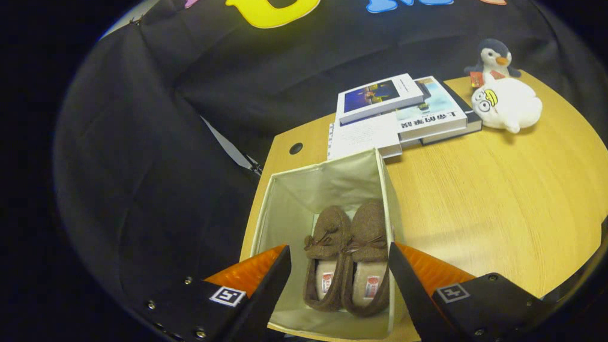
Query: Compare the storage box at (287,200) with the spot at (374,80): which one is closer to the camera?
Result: the storage box at (287,200)
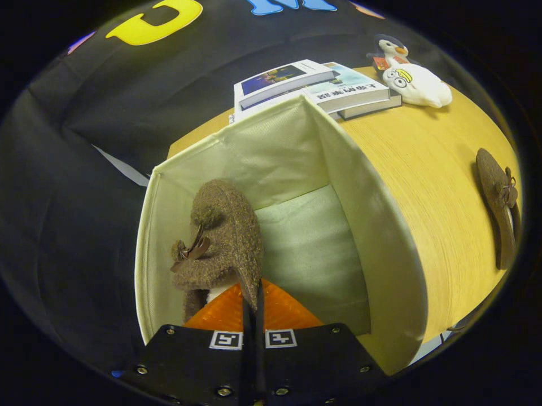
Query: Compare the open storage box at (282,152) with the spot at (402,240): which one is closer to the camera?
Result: the spot at (402,240)
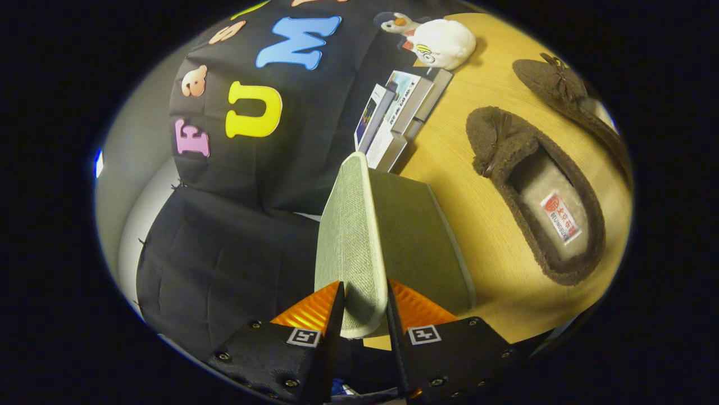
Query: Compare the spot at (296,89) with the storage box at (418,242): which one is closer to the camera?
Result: the storage box at (418,242)
